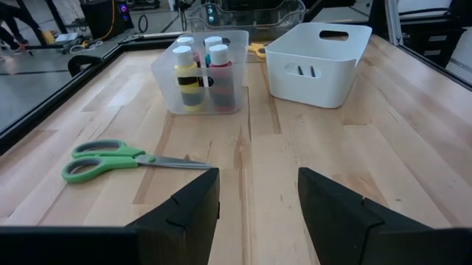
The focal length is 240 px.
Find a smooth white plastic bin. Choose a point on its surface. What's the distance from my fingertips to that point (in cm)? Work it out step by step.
Where the fingertips would meet: at (260, 176), depth ≈ 11.0 cm
Smooth white plastic bin: at (287, 56), depth ≈ 35.2 cm
Ahead = object depth - fingertip depth = 35.2 - 11.0 = 24.2 cm
Right of the fingertips ≈ 6.3 cm
Down from the fingertips ≈ -13.5 cm
Straight-line distance = √(ahead² + right² + down²) = √(24.2² + 6.3² + (-13.5)²) = 28.4 cm
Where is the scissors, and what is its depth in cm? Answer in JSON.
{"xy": [107, 154], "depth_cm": 31.1}
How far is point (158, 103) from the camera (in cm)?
43.3
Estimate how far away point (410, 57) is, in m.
0.501
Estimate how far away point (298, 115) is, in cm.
36.7
